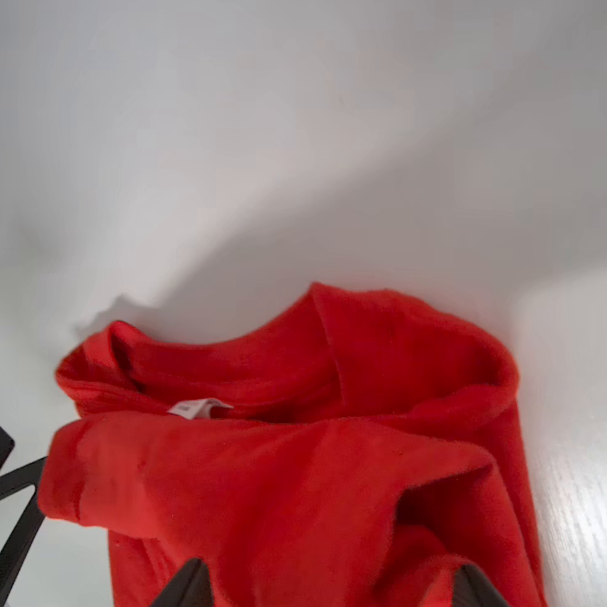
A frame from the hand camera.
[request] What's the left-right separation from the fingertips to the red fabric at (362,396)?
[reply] 1.5 cm right or so.
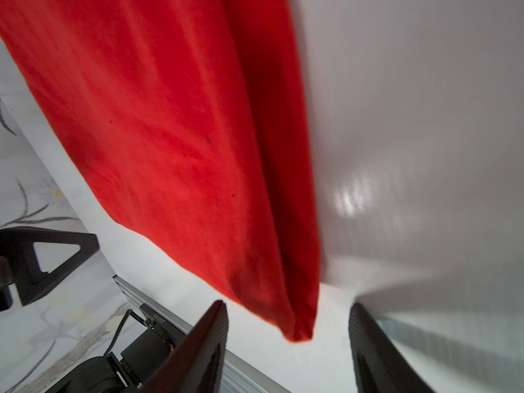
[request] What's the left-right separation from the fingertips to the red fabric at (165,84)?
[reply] 4.2 cm left or so.
